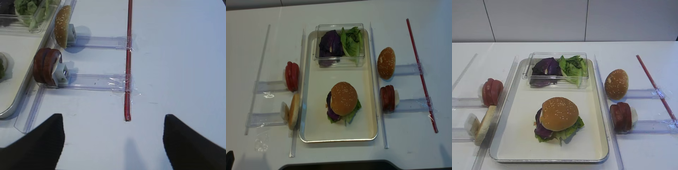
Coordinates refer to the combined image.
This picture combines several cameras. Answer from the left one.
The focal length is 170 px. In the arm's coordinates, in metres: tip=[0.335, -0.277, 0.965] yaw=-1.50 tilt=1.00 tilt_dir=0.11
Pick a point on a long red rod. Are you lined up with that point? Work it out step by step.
Long red rod: at (128, 60)
Where the gripper would land if lowered straight down: (119, 168)
Error right in the picture ≈ 0.024 m
Error up in the picture ≈ 0.212 m
Picture right, in the arm's axes = (cos(yaw), sin(yaw)) = (cos(-1.50), sin(-1.50)) = (0.071, -0.997)
Picture up, in the arm's axes = (-sin(yaw), cos(yaw)) = (0.997, 0.071)
Move = error right × picture right + error up × picture up = 0.024 × (0.071, -0.997) + 0.212 × (0.997, 0.071) = (0.213, -0.009) m
New position = tip + move = (0.335, -0.277) + (0.213, -0.009) = (0.548, -0.286) m
Distance to move = √(0.213² + (-0.009)²) = 0.213 m
Lined up (within 0.02 m)? 0.213 ≥ 0.02, so no
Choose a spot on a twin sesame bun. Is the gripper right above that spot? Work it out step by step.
Twin sesame bun: at (61, 25)
Where the gripper would land if lowered straight down: (119, 168)
Error right in the picture ≈ -0.103 m
Error up in the picture ≈ 0.234 m
Picture right, in the arm's axes = (cos(yaw), sin(yaw)) = (cos(-1.50), sin(-1.50)) = (0.071, -0.997)
Picture up, in the arm's axes = (-sin(yaw), cos(yaw)) = (0.997, 0.071)
Move = error right × picture right + error up × picture up = -0.103 × (0.071, -0.997) + 0.234 × (0.997, 0.071) = (0.226, 0.119) m
New position = tip + move = (0.335, -0.277) + (0.226, 0.119) = (0.561, -0.158) m
Distance to move = √(0.226² + 0.119²) = 0.255 m
Lined up (within 0.02 m)? 0.255 ≥ 0.02, so no
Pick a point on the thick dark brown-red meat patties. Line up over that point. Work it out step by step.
Thick dark brown-red meat patties: at (48, 66)
Where the gripper would land if lowered straight down: (119, 168)
Error right in the picture ≈ -0.116 m
Error up in the picture ≈ 0.148 m
Picture right, in the arm's axes = (cos(yaw), sin(yaw)) = (cos(-1.50), sin(-1.50)) = (0.071, -0.997)
Picture up, in the arm's axes = (-sin(yaw), cos(yaw)) = (0.997, 0.071)
Move = error right × picture right + error up × picture up = -0.116 × (0.071, -0.997) + 0.148 × (0.997, 0.071) = (0.139, 0.126) m
New position = tip + move = (0.335, -0.277) + (0.139, 0.126) = (0.474, -0.151) m
Distance to move = √(0.139² + 0.126²) = 0.188 m
Already lined up (within 0.02 m)? 0.188 ≥ 0.02, so no
